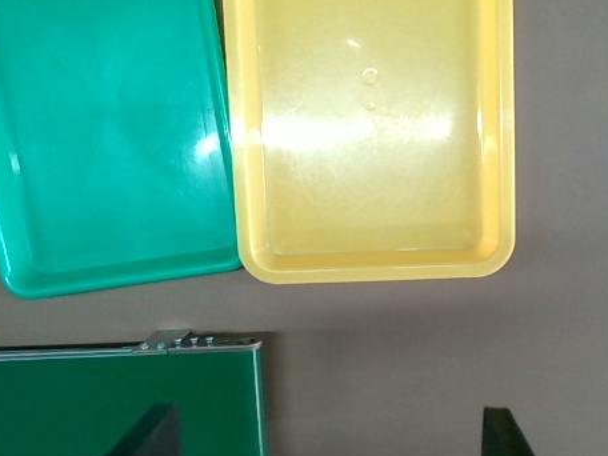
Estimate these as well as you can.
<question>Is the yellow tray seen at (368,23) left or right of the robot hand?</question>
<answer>Hmm, right.</answer>
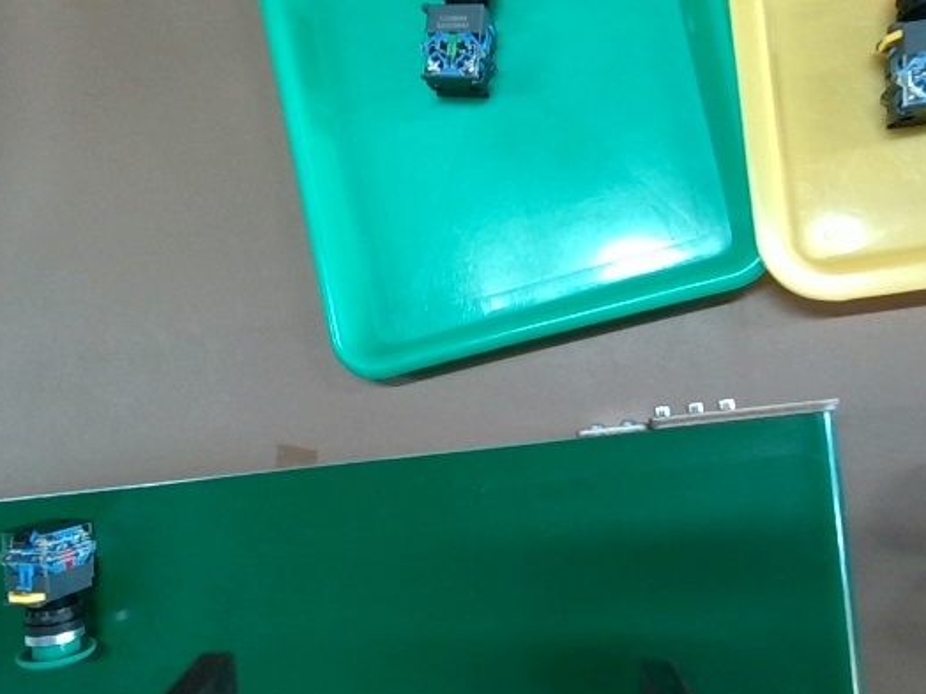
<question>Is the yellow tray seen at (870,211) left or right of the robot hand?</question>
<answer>Hmm, right.</answer>
